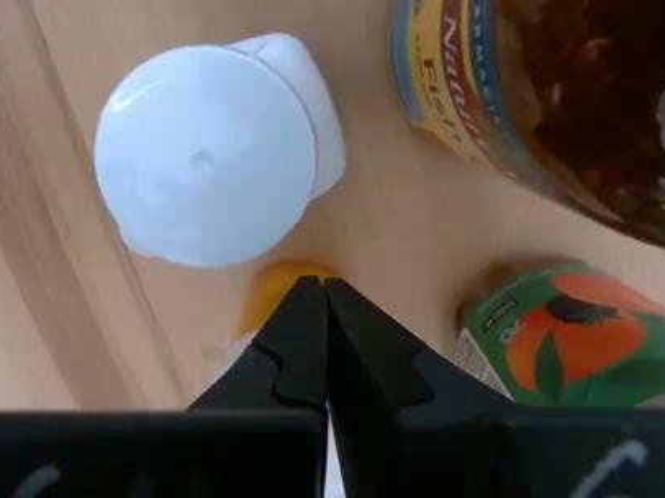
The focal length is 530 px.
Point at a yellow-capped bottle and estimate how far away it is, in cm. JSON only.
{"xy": [598, 28], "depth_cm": 6.2}
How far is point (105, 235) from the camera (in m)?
0.233
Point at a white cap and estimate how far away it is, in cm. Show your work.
Location: (205, 143)
Edges: (95, 156), (316, 156)
Size in pixels = 316 - 95 = 221 px
Real size ~ 3.9 cm
Depth = focal length * real size / size in pixels = 530 * 3.9 / 221 = 9.4 cm
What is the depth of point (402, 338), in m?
0.077
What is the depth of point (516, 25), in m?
0.071
